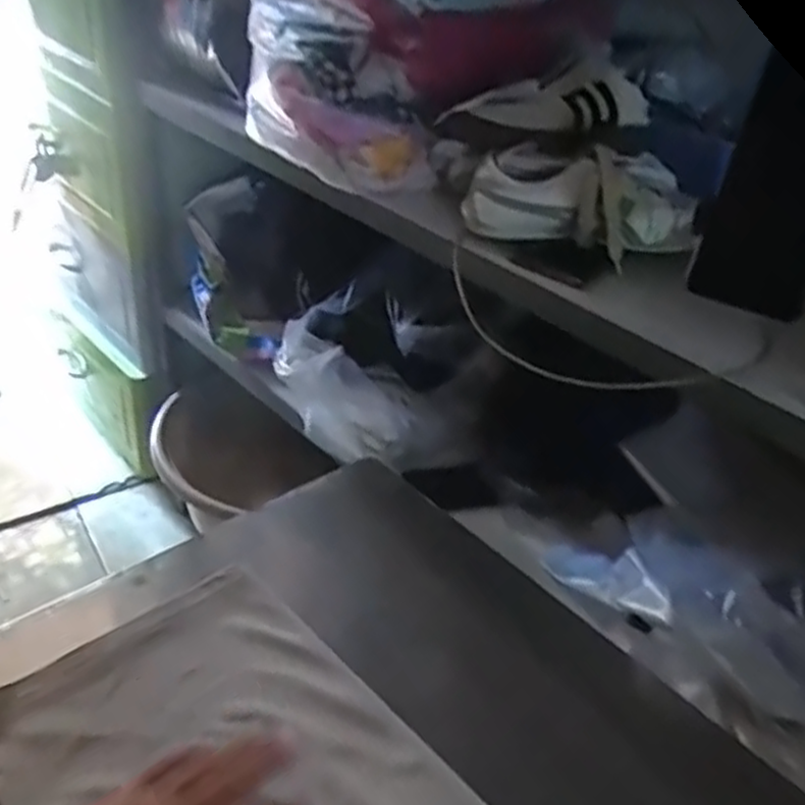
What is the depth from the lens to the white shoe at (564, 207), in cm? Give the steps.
Edge pixels: (469, 184), (696, 241)
Actual size across the line of sight ≈ 21.7 cm
Size in the image = √((696 - 469)² + (241 - 184)²) = 234 px
Focal length ≈ 780 px
Depth = focal length · actual size / size in the image = 780 · 21.7 / 234 = 72.3 cm
